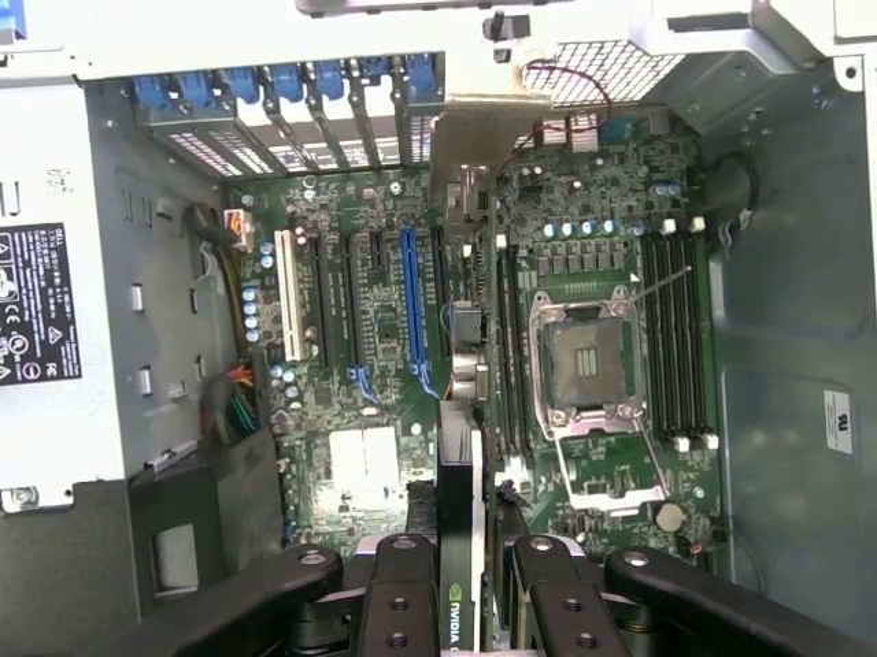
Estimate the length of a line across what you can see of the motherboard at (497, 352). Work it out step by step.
Real span ~ 30.5 cm
Edge pixels: (269, 371), (710, 336)
Span in pixels = sqrt((710 - 269)**2 + (371 - 336)**2) = 442 px
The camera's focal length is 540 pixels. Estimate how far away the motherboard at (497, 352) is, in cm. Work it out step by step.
Distance from the camera = focal length * real span / span in pixels = 540 * 30.5 / 442 = 37.3 cm
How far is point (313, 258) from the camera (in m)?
0.364
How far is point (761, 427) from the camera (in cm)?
33.2
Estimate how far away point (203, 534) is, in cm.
24.9
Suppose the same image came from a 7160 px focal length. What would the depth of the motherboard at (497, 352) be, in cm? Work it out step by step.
Distance from the camera = focal length * real span / span in pixels = 7160 * 30.5 / 442 = 494.1 cm
